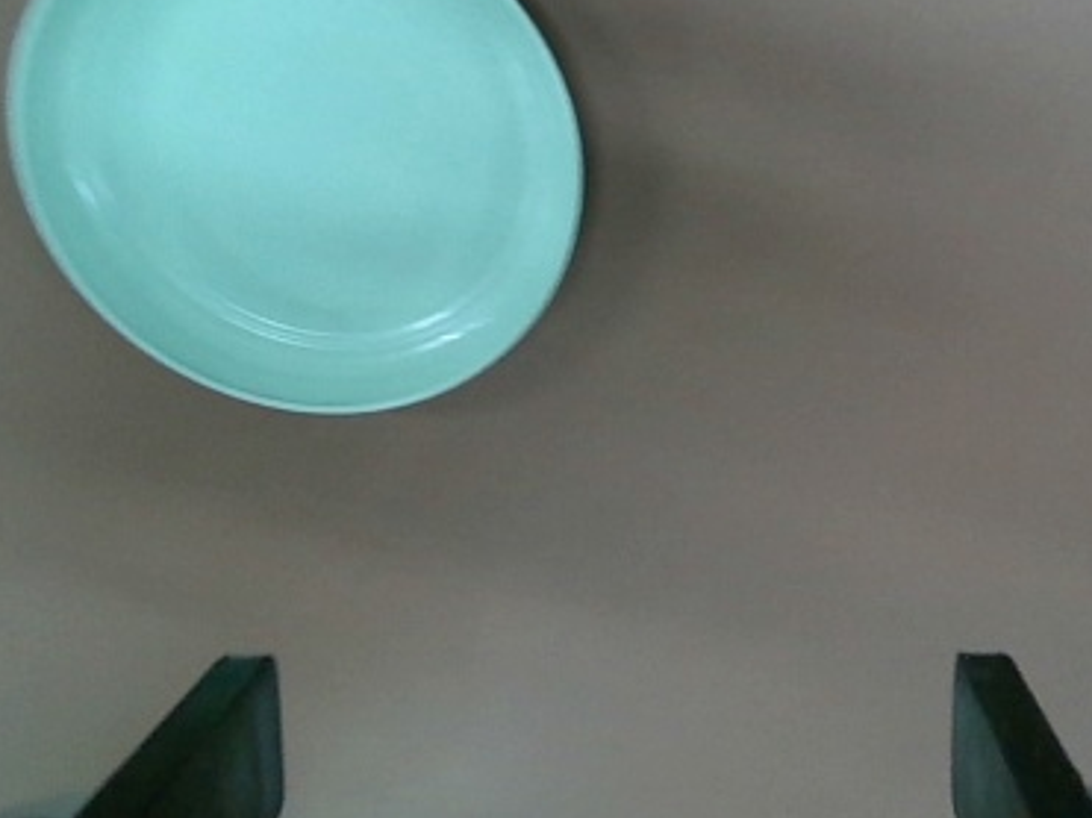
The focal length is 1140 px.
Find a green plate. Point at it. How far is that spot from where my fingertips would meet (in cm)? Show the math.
Where the fingertips would meet: at (620, 679), depth ≈ 16.4 cm
Green plate: at (292, 130), depth ≈ 41.3 cm
Ahead = object depth - fingertip depth = 41.3 - 16.4 = 24.9 cm
Right of the fingertips ≈ -13.4 cm
Down from the fingertips ≈ -10.5 cm
Total distance = √(ahead² + right² + down²) = √(24.9² + (-13.4)² + (-10.5)²) = 30.2 cm
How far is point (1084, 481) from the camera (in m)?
0.477
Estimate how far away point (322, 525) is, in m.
0.485
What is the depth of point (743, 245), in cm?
43.6
